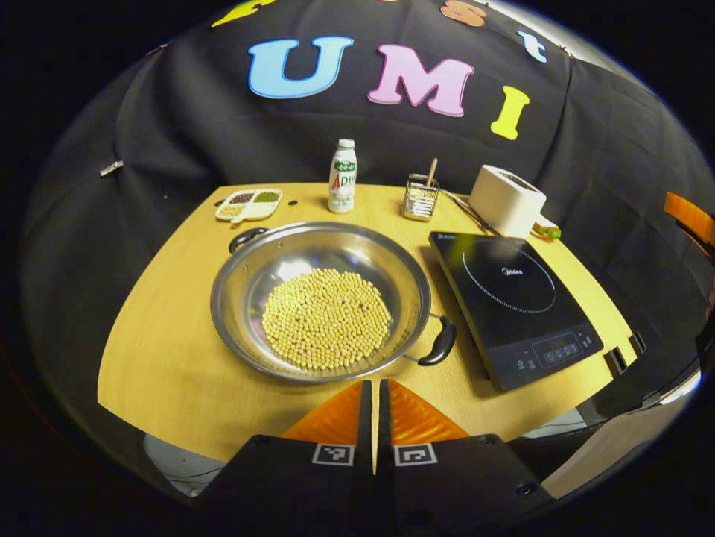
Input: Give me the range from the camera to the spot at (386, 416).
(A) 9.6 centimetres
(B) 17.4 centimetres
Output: (A)
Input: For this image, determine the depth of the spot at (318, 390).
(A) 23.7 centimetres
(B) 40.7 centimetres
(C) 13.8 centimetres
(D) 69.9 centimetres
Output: (A)
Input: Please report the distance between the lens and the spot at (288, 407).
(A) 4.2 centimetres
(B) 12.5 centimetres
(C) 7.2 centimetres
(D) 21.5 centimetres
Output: (D)
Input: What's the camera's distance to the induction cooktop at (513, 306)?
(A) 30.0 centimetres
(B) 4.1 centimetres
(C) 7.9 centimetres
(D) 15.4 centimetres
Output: (A)
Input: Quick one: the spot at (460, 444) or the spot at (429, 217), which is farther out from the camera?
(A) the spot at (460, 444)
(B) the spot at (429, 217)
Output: (B)
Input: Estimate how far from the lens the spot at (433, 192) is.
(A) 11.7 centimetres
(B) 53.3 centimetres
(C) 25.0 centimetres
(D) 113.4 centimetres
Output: (B)
